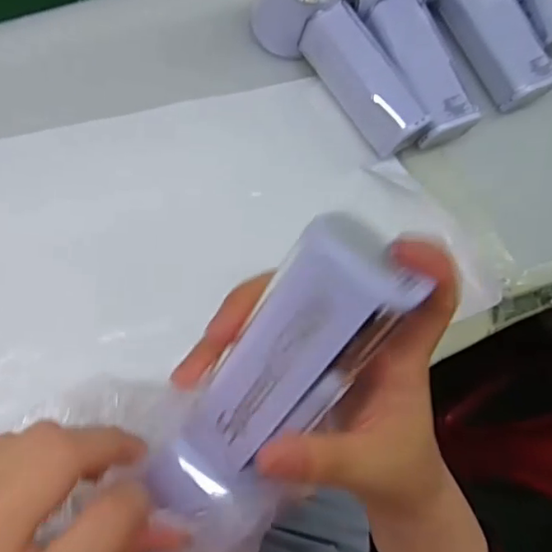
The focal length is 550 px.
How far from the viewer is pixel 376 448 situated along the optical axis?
201mm

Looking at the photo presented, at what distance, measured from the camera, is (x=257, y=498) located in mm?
207

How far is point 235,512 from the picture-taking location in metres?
0.205

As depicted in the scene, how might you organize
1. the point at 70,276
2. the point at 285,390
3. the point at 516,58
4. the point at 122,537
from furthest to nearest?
the point at 516,58
the point at 70,276
the point at 285,390
the point at 122,537

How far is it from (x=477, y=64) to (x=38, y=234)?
0.330 m

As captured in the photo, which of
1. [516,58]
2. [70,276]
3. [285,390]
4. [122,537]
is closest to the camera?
[122,537]

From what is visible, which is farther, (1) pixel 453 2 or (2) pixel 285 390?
(1) pixel 453 2

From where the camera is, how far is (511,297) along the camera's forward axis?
1.255 ft

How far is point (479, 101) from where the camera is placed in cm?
42.0

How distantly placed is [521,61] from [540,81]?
19 mm

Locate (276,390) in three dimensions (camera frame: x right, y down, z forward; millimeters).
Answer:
(-1, 39, 188)

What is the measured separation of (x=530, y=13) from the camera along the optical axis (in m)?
0.418

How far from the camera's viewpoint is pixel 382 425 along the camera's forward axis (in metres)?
0.206

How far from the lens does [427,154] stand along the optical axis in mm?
405

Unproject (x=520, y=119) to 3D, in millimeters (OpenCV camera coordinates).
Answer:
(170, -112, 424)

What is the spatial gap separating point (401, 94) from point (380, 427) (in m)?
0.244

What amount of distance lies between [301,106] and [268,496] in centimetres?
27.5

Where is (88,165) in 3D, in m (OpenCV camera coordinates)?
(-0.131, -0.077, 0.363)

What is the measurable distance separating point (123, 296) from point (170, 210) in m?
0.070

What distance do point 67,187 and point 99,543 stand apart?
0.873 ft

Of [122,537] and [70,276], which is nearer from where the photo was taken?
[122,537]

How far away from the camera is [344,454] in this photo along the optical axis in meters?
0.194

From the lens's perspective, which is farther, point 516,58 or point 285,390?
point 516,58
